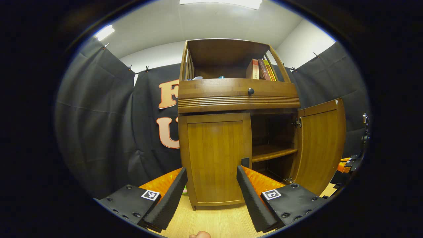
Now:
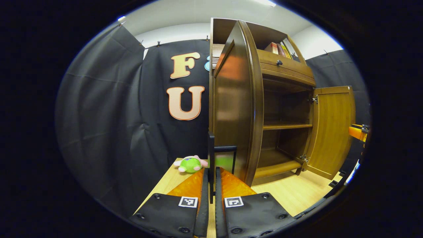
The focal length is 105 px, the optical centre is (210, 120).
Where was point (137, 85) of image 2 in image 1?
[129, 114]
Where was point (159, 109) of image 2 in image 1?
[152, 137]
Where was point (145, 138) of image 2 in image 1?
[141, 163]
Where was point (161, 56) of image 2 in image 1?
[150, 83]
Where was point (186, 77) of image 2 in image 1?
[173, 107]
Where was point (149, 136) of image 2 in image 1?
[144, 161]
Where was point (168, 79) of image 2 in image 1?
[157, 108]
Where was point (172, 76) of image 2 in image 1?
[160, 106]
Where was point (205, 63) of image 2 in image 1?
hidden
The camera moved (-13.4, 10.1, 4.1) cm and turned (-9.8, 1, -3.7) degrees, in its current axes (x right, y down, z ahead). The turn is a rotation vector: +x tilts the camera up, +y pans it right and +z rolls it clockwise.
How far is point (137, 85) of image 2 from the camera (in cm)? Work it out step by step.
Match in image 1: (129, 114)
Lens distortion: too large to triangulate
Depth ≈ 71.6 cm
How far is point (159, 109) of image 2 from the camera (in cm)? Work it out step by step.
Match in image 1: (152, 137)
Lens distortion: too large to triangulate
Depth ≈ 86.6 cm
